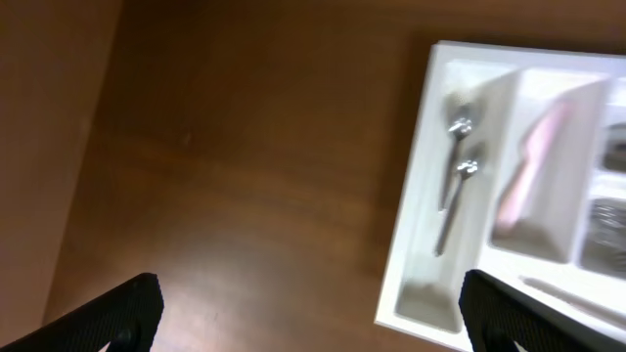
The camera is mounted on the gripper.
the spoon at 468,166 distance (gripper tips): 35 cm.
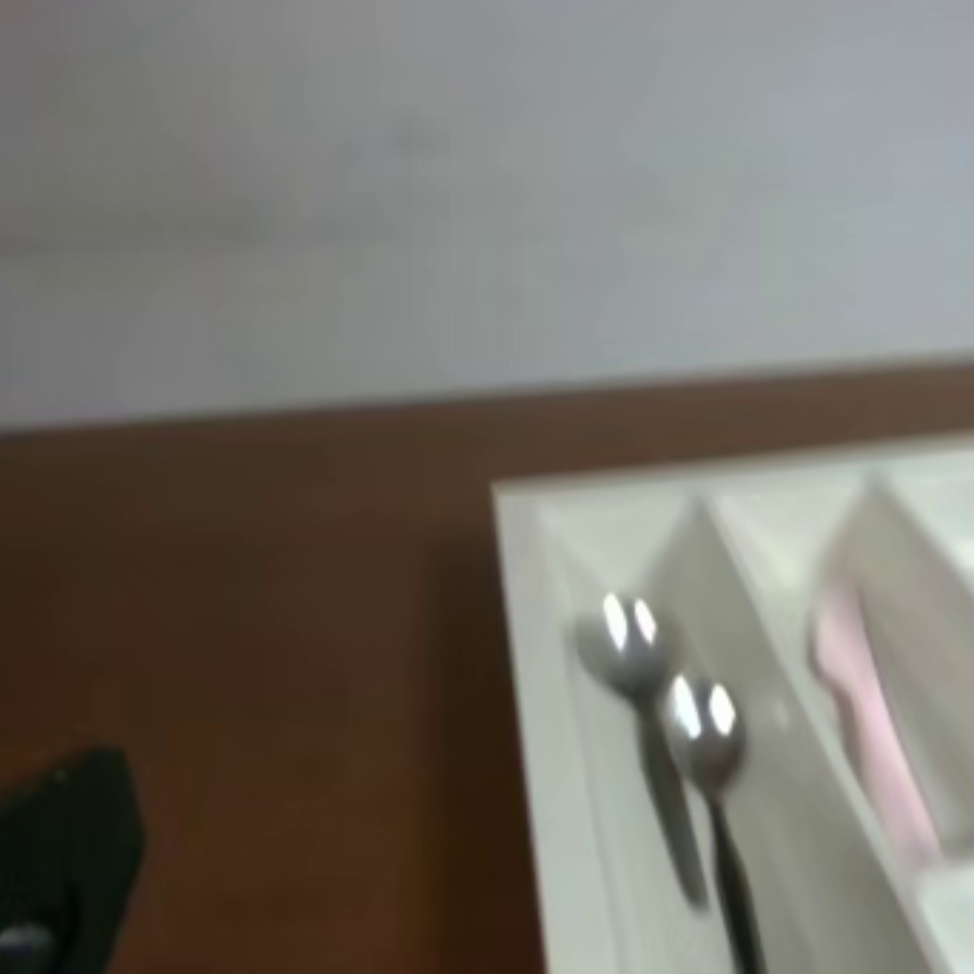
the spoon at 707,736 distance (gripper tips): 24 cm.
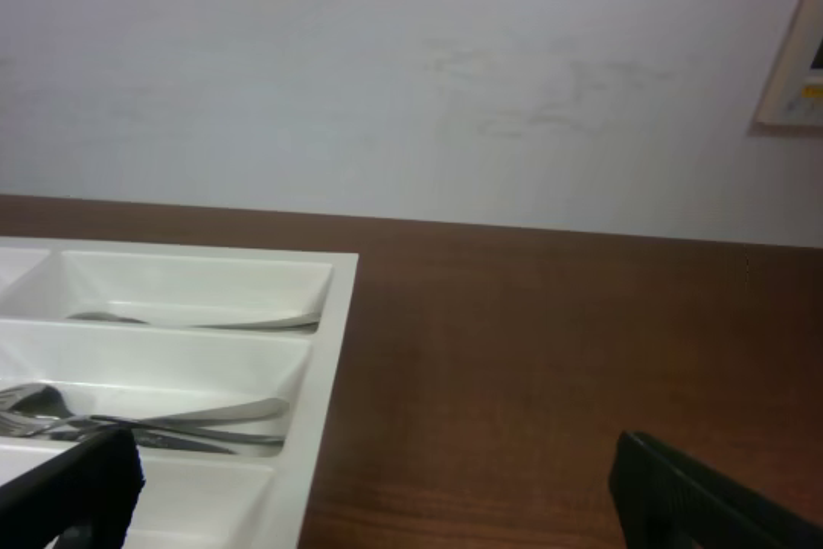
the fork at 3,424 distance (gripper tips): 32 cm.
